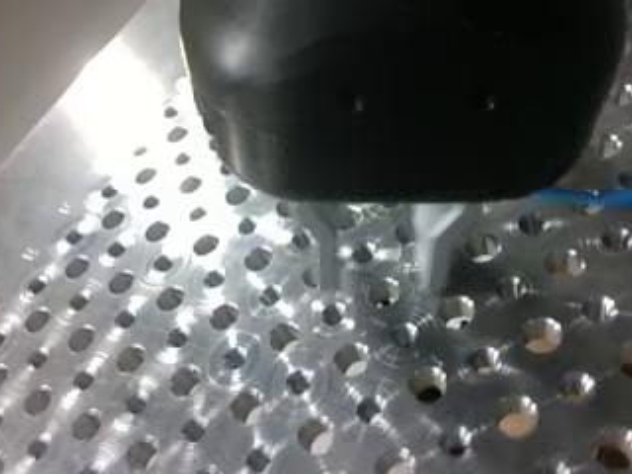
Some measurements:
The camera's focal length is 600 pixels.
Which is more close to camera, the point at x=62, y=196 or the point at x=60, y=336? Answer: The point at x=60, y=336.
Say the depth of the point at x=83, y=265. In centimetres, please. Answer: ~19.6 centimeters.
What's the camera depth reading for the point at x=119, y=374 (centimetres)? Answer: ~16.6 centimeters.
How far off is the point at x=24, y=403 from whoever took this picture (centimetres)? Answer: ~16.9 centimeters.
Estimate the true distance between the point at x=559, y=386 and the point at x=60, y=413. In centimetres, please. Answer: ~12.8 centimeters.
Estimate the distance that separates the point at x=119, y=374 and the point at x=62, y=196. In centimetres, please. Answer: ~8.4 centimeters.
